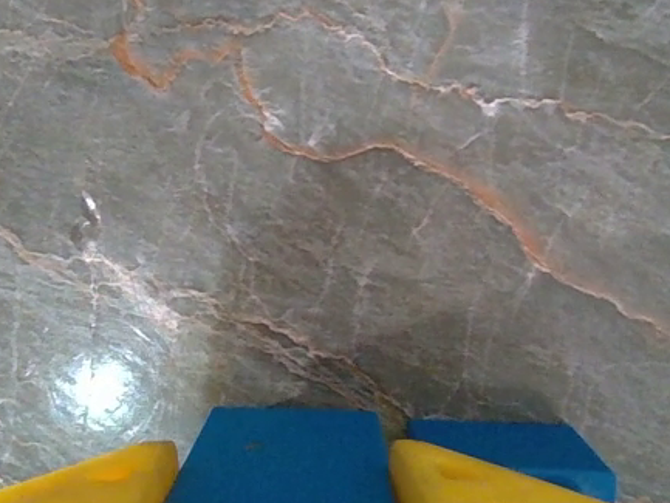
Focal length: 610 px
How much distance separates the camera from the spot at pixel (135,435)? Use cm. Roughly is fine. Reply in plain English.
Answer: 12 centimeters.
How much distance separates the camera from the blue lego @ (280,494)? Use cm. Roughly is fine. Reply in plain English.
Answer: 8 centimeters.
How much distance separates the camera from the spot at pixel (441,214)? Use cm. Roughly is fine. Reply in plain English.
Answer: 11 centimeters.
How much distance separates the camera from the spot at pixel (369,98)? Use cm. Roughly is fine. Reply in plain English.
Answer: 11 centimeters.
